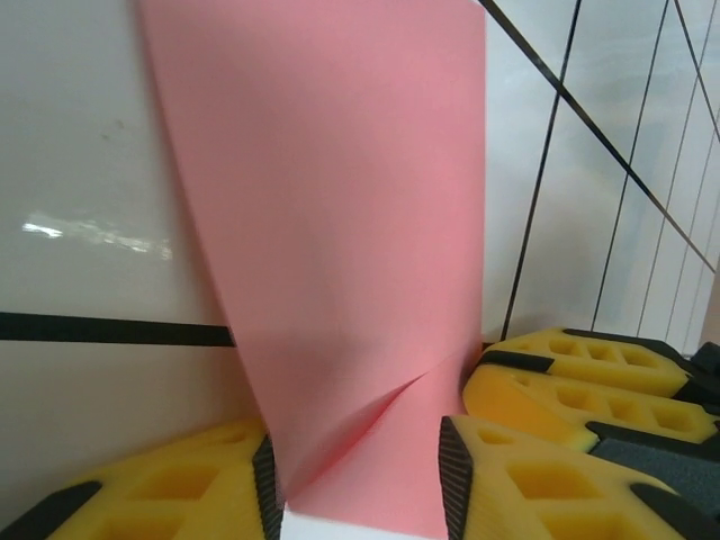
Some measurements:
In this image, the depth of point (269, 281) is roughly 90 mm.
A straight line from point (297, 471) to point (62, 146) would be 80 mm long.
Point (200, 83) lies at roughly 74 mm from the camera.
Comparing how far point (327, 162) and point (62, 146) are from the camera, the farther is point (327, 162).
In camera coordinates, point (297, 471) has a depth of 102 mm.
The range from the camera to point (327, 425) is 107 mm.
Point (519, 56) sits 142 mm from the camera.
